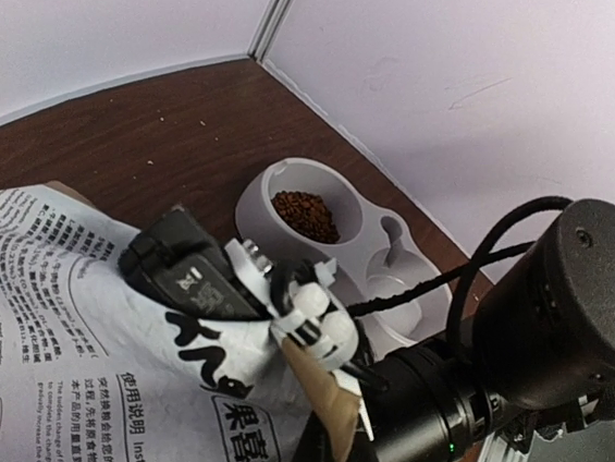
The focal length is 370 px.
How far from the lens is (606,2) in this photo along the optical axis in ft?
1.079

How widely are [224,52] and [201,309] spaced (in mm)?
674

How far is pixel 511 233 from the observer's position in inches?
22.84

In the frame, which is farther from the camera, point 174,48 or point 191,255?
point 174,48

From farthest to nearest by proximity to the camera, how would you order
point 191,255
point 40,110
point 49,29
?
point 40,110, point 49,29, point 191,255

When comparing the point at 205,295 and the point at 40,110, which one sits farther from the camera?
the point at 40,110

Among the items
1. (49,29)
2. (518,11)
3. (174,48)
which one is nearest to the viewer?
(49,29)

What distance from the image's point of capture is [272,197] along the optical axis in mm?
449

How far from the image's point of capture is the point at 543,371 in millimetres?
86

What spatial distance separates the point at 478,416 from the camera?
0.408 ft

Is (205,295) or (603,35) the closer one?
(205,295)

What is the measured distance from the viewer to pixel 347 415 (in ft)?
0.238

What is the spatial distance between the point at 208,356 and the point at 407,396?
0.079 metres

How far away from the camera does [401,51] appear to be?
1.826 feet

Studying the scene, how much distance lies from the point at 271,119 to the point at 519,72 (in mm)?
402

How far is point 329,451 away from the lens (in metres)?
0.071

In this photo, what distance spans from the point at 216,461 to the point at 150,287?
49mm

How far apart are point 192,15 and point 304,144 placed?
0.945ft

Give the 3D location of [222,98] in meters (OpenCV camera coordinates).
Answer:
(-0.137, -0.210, 0.548)

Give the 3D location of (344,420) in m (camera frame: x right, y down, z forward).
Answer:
(0.008, 0.041, 0.072)

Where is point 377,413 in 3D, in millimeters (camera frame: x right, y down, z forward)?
(25, 67, 121)

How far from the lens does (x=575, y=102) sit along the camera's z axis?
1.404ft

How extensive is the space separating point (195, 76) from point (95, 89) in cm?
17.2
